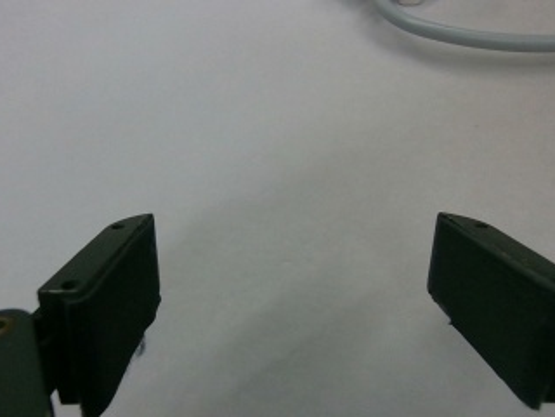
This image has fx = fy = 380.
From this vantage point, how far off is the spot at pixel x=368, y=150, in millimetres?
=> 166 mm.
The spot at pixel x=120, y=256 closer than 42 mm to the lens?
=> No.
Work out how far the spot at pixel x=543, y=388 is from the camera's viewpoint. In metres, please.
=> 0.069 m.
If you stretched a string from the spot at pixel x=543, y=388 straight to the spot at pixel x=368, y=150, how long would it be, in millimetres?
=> 113 mm.
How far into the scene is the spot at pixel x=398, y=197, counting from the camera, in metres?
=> 0.152 m.
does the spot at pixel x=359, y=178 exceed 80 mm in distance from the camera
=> Yes.
